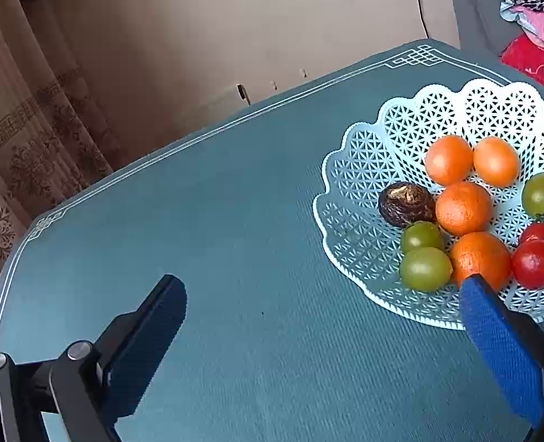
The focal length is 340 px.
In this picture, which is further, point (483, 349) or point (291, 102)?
point (291, 102)

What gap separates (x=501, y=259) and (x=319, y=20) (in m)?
1.392

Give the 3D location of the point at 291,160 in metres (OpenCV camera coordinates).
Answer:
(0.020, -0.065, 0.359)

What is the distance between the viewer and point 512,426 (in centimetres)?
12.2

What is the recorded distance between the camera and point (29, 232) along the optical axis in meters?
0.496

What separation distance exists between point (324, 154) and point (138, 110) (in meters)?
1.253

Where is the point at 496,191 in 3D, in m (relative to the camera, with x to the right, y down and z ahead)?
(0.169, -0.019, 0.218)

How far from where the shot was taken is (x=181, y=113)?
1.398 metres

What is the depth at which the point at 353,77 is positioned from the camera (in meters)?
0.448

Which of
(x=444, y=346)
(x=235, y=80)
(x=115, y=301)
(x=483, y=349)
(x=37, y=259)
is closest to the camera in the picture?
(x=483, y=349)

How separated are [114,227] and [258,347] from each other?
0.263 m

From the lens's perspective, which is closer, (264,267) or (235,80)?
(264,267)

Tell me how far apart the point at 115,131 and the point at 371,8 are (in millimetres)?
1263

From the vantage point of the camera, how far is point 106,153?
4.209 feet

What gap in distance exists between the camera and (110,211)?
16.75 inches

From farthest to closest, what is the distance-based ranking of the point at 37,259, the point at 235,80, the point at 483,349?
1. the point at 235,80
2. the point at 37,259
3. the point at 483,349

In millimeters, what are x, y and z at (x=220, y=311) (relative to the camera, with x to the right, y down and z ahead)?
(-40, 69, 255)

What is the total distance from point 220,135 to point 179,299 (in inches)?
15.11

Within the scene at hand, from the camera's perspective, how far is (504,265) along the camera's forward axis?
6.20 inches

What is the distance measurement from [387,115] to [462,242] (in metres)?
0.134

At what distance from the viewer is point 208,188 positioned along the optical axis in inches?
14.86

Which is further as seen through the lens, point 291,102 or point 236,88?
point 236,88

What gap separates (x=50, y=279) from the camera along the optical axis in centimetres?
36.4
